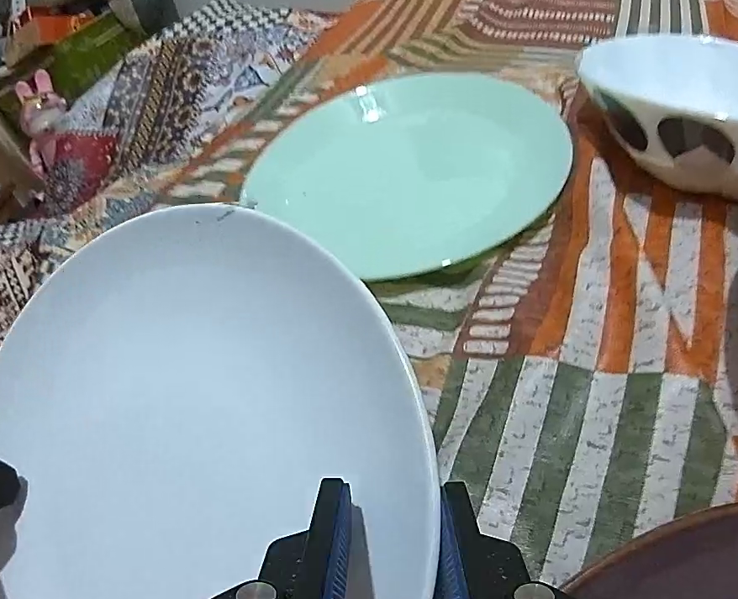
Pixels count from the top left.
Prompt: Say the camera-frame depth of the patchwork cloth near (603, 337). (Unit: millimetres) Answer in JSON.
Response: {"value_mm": 159}

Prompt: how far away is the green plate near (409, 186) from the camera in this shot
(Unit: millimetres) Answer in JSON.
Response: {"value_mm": 280}

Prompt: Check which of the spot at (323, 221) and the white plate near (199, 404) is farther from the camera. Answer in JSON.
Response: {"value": "spot at (323, 221)"}

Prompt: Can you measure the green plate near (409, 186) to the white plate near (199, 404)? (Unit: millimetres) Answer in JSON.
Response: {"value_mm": 171}

